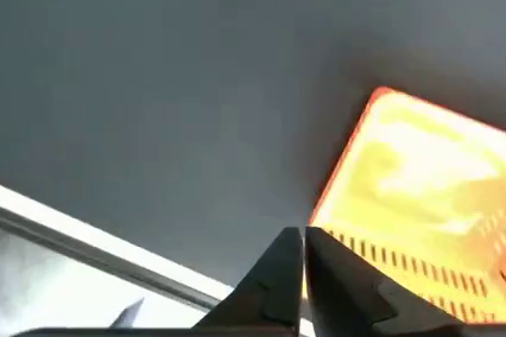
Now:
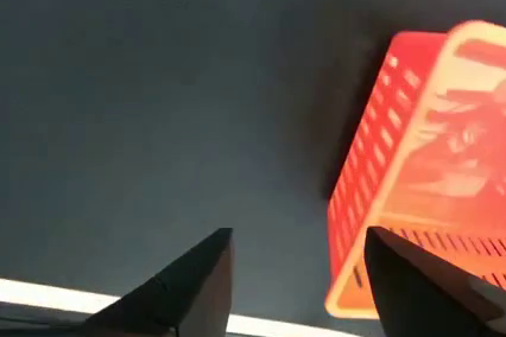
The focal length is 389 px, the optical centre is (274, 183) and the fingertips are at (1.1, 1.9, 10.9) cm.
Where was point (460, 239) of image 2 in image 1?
[417, 262]
